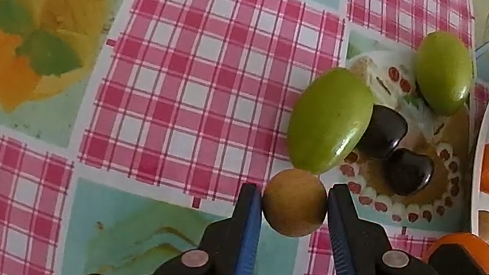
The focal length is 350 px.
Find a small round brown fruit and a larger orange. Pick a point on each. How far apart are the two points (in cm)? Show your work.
Small round brown fruit: pixel (295, 202), depth ≈ 11.9 cm
Larger orange: pixel (479, 251), depth ≈ 12.4 cm
Difference across the image ≈ 8.6 cm
Depth difference = 12.4 − 11.9 = 0.5 cm
Straight-line distance = √(difference across the image² + depth difference²) = √(8.6² + 0.5²) = 8.6 cm
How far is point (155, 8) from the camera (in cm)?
17.2
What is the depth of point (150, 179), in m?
0.150
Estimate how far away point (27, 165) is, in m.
0.128
